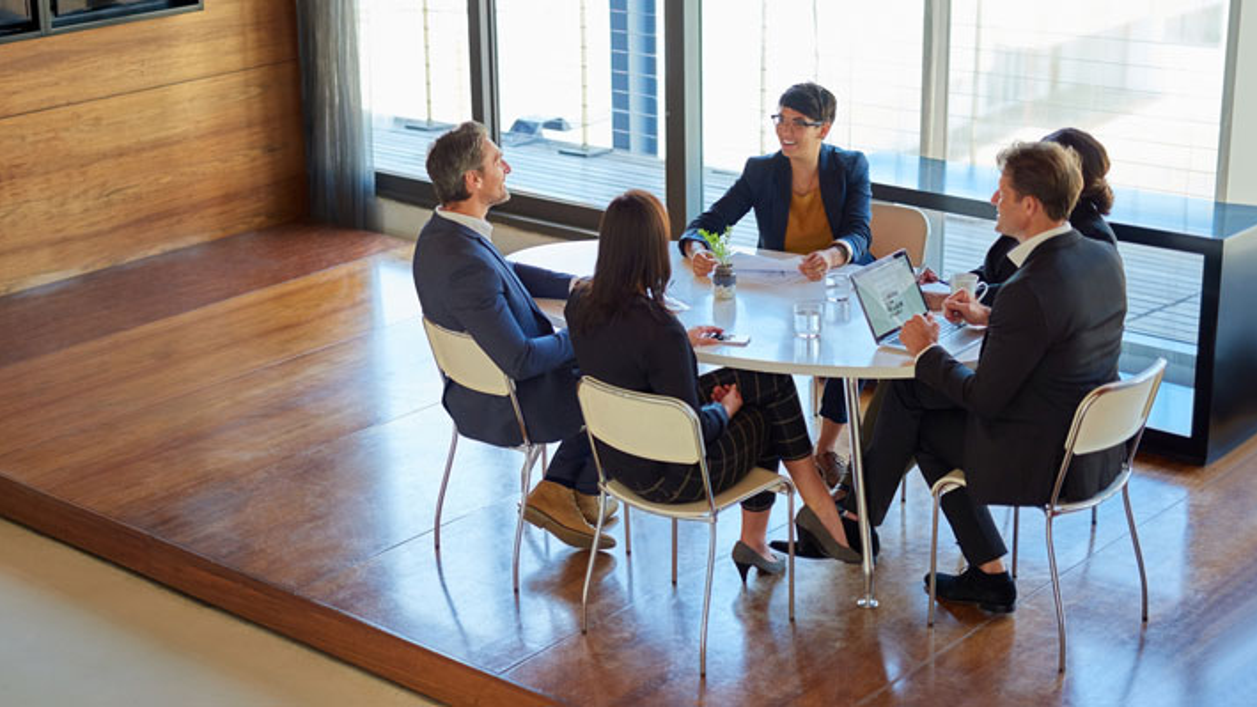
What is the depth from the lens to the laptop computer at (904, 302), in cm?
393.8
